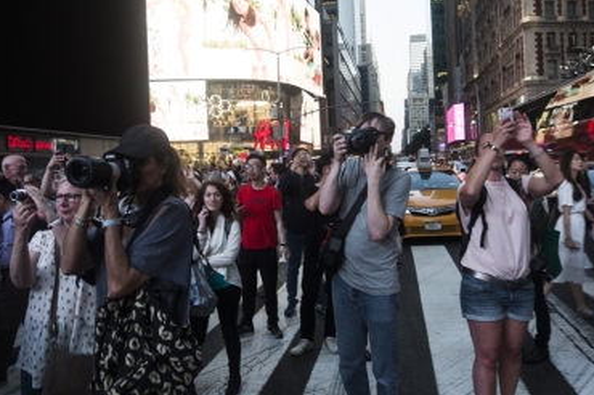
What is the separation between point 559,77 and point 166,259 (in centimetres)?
5598

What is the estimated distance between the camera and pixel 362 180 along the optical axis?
3.43 meters

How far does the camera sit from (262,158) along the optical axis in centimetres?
650

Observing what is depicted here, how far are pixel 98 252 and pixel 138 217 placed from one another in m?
0.34

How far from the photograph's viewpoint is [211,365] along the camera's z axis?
5326mm

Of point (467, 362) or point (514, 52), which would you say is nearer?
point (467, 362)

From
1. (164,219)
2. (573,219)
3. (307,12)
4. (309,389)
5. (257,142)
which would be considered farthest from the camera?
(307,12)

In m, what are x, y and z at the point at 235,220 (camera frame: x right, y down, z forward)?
(-0.54, 0.21, 5.09)

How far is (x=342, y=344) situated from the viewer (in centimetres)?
333

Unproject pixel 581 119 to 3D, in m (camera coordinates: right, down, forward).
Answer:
(8.22, -2.25, 15.71)

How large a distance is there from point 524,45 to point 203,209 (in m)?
54.3

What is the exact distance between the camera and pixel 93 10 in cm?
2666

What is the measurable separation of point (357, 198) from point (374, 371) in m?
1.01

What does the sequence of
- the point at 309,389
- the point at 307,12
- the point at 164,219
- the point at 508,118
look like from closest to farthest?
1. the point at 164,219
2. the point at 508,118
3. the point at 309,389
4. the point at 307,12

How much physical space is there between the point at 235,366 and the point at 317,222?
4.84 feet

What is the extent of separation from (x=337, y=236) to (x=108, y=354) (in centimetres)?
149

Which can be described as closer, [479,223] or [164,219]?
[164,219]

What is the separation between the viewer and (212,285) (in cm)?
460

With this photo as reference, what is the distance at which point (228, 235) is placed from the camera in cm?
497

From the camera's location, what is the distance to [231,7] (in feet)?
181

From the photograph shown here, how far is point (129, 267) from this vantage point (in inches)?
84.2

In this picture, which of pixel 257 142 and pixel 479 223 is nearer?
pixel 479 223

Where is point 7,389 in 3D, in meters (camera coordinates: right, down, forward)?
(-2.44, 1.62, 4.97)
